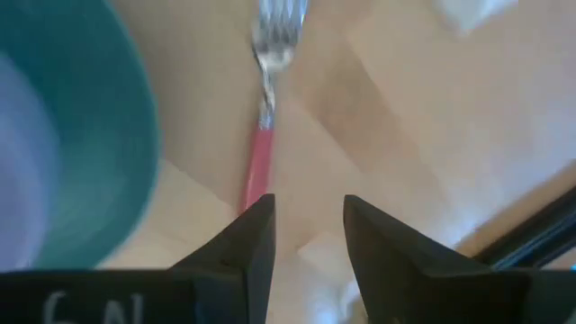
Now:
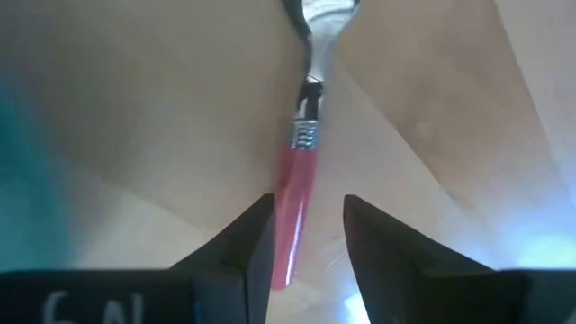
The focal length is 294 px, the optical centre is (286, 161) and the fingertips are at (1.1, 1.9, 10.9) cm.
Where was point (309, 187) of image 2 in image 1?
[268, 162]
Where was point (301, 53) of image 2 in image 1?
[260, 80]
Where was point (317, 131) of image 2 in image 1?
[272, 118]
